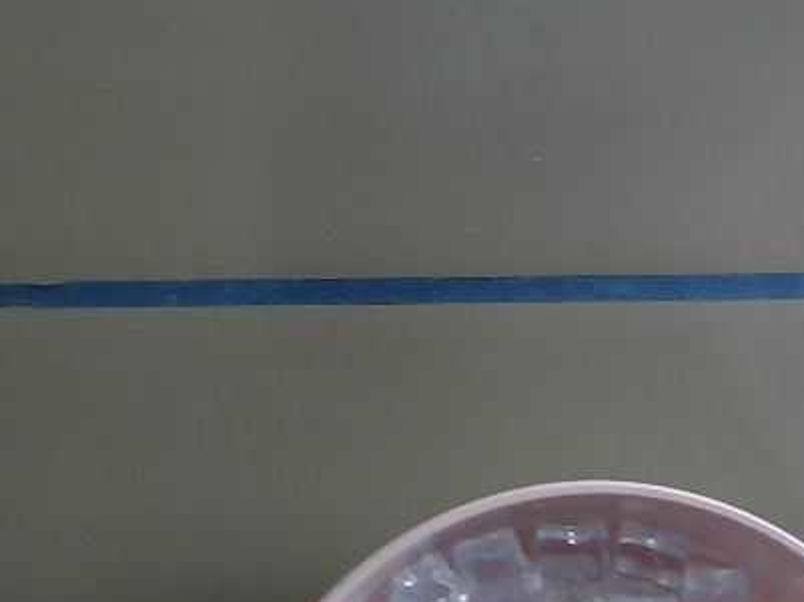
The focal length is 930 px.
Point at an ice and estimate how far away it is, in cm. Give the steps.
Location: (648, 552)
Edge pixels: (616, 544), (683, 563)
Size in pixels = sqrt((683 - 616)**2 + (563 - 544)**2) = 70 px
Real size ~ 2.2 cm
Distance from the camera = focal length * real size / size in pixels = 930 * 2.2 / 70 = 29.2 cm
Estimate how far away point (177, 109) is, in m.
0.354
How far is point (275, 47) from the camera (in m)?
0.356
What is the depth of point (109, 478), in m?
0.343
